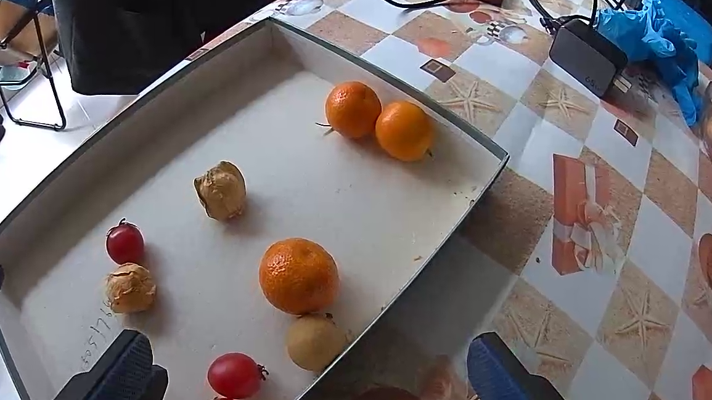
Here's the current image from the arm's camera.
Suppose a pointer is wrongly resting on the charger at column 579, row 48 instead of the orange at column 298, row 274. To fix it, should it slide left or right in the picture? Format: JSON Answer: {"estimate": "left"}
If a radar at the camera scanned the scene, which of the charger at column 579, row 48 or the small red tomato-like fruit at column 233, row 374 would give the longer echo delay? Format: JSON Answer: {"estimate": "the charger"}
If the charger at column 579, row 48 were stacked directly on top of the orange at column 298, row 274, which way would the charger at column 579, row 48 have to shift sideways in the image: right or left? Format: JSON Answer: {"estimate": "left"}
Which side should I shove the small red tomato-like fruit at column 233, row 374 from, left or right, so it slides out of the frame across the closer side edge? Format: JSON Answer: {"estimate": "right"}
Applying a synthetic depth-of-field filter focused right near the lens, which would lose less detail, the small red tomato-like fruit at column 233, row 374 or the charger at column 579, row 48? Format: JSON Answer: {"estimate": "the small red tomato-like fruit"}
